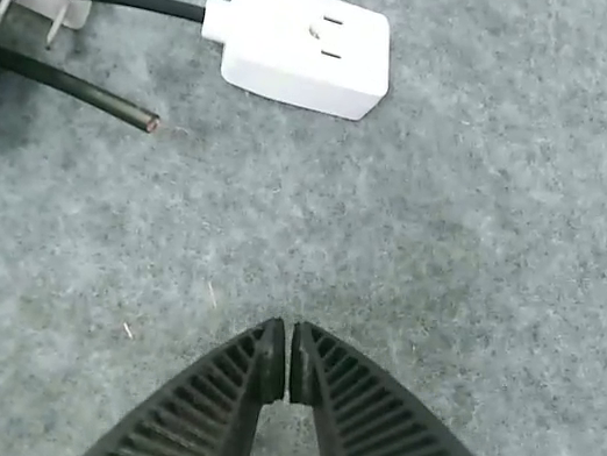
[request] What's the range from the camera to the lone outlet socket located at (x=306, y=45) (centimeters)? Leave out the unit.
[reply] 16.0
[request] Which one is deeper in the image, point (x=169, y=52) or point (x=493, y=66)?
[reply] point (x=493, y=66)
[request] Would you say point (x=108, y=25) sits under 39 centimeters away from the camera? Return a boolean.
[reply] true
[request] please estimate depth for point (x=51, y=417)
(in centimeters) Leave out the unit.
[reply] 13.4
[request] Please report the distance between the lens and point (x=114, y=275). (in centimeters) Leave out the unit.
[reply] 14.7
